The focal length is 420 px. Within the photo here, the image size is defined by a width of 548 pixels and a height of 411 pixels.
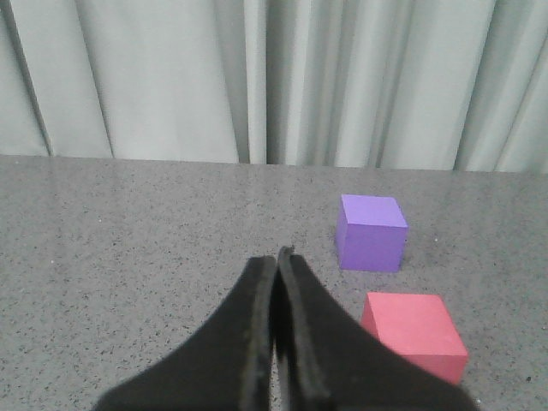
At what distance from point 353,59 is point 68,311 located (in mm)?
482

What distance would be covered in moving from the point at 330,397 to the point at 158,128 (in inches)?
24.70

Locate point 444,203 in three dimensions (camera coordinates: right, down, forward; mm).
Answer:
(237, 23, 587)

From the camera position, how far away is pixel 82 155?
65.4 cm

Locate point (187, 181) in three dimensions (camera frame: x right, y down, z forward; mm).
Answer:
(-125, -7, 603)

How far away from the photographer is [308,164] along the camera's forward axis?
0.70 metres

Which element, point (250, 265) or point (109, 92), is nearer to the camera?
point (250, 265)

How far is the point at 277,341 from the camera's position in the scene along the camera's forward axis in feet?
0.35

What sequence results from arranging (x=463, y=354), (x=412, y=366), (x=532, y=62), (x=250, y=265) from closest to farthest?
(x=412, y=366), (x=250, y=265), (x=463, y=354), (x=532, y=62)

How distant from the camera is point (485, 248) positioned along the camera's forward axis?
49.8 centimetres

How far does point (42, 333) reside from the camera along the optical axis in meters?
0.36

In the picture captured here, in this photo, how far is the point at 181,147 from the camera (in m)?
0.66

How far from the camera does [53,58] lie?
0.58m

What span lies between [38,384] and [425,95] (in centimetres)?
59.0

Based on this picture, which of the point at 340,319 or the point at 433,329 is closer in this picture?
the point at 340,319

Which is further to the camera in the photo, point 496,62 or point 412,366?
point 496,62

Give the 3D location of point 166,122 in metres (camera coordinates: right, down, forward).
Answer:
(-0.165, -0.097, 0.641)

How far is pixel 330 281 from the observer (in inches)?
16.91

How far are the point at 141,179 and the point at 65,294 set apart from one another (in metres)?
0.23

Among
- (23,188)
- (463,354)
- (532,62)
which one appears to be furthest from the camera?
(532,62)

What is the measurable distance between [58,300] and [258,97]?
376 millimetres

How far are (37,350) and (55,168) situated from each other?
0.34m

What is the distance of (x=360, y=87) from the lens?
2.049 feet
